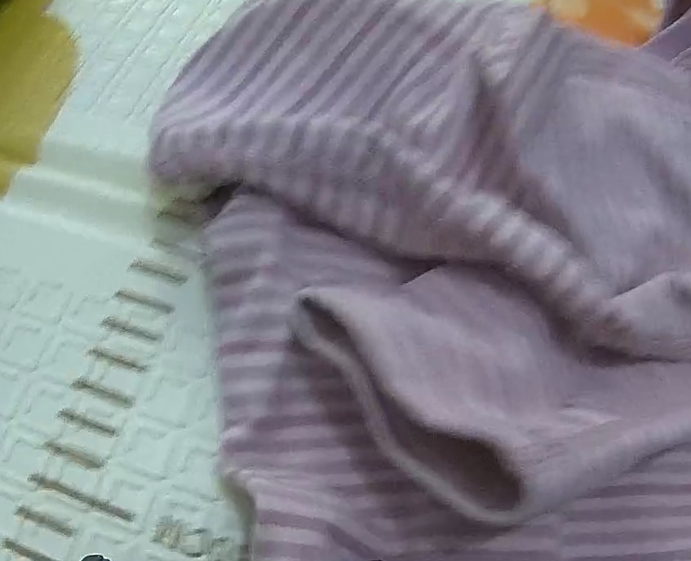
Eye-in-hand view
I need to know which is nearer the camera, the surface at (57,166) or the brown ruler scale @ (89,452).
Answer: brown ruler scale @ (89,452)
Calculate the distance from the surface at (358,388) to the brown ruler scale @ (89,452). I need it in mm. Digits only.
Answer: 79
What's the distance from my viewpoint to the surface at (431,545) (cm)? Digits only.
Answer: 16.0
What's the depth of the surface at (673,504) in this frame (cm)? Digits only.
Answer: 18.1
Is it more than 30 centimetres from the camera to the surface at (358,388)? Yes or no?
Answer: No.
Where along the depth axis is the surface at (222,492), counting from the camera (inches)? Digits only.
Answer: 6.3
